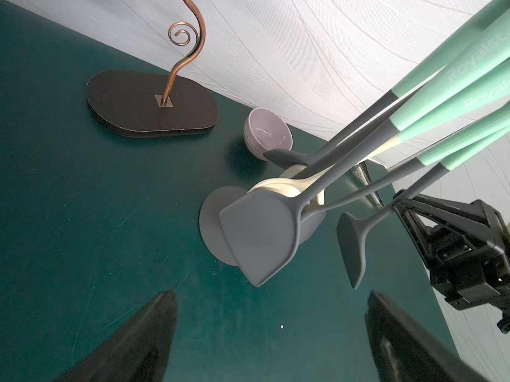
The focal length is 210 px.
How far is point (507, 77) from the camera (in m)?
0.104
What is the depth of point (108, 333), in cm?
24.2
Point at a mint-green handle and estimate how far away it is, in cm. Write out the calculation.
Location: (473, 61)
Edge pixels: (472, 44), (491, 69)
Size in the image = √((491 - 472)² + (69 - 44)²) = 31 px
True size ≈ 1.4 cm
Depth = focal length · true size / size in the image = 210 · 1.4 / 31 = 9.5 cm
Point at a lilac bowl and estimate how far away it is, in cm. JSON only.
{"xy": [267, 134], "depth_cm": 49.9}
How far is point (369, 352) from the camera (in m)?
0.434
